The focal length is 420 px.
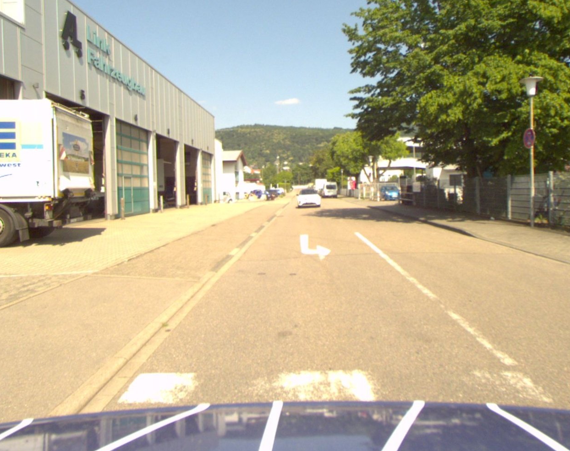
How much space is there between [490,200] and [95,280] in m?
16.9

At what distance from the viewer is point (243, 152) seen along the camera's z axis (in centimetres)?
5556

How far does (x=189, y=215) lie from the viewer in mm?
23845

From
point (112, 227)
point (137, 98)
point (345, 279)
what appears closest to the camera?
point (345, 279)

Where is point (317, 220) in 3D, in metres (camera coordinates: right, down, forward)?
(1.52, -0.25, 20.20)

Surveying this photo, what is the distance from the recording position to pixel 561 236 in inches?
444

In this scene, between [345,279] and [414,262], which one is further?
[414,262]

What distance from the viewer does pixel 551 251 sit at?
9.82 metres

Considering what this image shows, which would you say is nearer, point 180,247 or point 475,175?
point 180,247

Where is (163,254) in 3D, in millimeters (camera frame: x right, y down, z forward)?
(-3047, 712, 10422)

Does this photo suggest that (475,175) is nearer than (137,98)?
Yes

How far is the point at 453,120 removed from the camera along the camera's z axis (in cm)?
1385

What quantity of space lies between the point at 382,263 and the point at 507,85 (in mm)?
8682

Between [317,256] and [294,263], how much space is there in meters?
0.97

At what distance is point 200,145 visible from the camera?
34.5 meters

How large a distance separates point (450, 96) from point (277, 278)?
10.2 metres

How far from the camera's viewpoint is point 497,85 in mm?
13284

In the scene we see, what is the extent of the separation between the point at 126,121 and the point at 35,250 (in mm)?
10989

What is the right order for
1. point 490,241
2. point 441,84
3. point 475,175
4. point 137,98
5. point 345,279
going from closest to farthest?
point 345,279, point 490,241, point 441,84, point 475,175, point 137,98

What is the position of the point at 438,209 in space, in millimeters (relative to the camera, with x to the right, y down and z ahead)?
(8138, -891, 22447)

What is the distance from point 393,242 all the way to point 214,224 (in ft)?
30.0

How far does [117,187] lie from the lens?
62.7 feet

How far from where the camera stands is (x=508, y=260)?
911 cm
